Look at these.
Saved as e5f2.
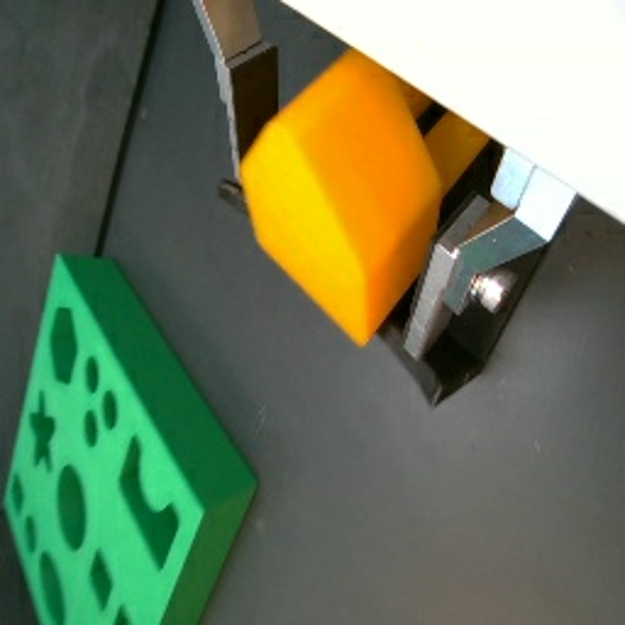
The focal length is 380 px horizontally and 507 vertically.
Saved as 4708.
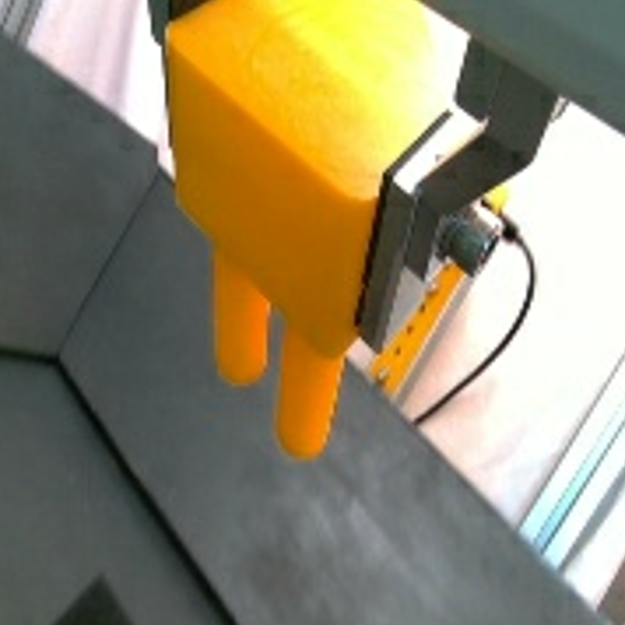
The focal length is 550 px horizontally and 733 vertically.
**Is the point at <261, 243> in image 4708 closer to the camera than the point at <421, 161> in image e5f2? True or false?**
False.

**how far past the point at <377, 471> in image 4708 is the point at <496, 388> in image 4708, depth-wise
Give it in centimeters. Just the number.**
10.3

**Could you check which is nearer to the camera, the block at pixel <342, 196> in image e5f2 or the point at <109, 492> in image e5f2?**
block at pixel <342, 196> in image e5f2

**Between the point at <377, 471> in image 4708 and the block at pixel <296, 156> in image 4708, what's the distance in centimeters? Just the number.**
35.2

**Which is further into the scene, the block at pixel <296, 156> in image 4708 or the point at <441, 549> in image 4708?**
point at <441, 549> in image 4708

